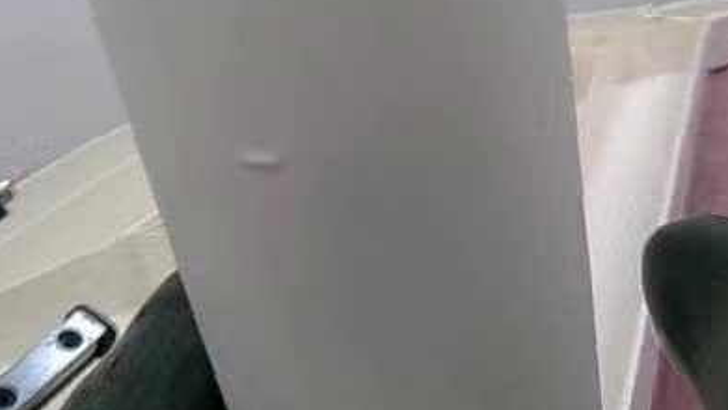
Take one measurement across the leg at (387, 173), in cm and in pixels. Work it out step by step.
Physical size ≈ 3.6 cm
Endpoints: (156, 195), (577, 156)
Size in the image = sqrt((577 - 156)^2 + (195 - 156)^2) = 423 px
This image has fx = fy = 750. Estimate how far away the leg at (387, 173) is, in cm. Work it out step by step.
Distance = focal length * physical size / size in the image = 750 * 3.6 / 423 = 6.4 cm
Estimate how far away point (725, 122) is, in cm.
38.4
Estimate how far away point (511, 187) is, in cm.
6.1
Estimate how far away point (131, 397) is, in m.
0.064
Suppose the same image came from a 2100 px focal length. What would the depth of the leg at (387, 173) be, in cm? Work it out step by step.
Distance = focal length * physical size / size in the image = 2100 * 3.6 / 423 = 17.9 cm
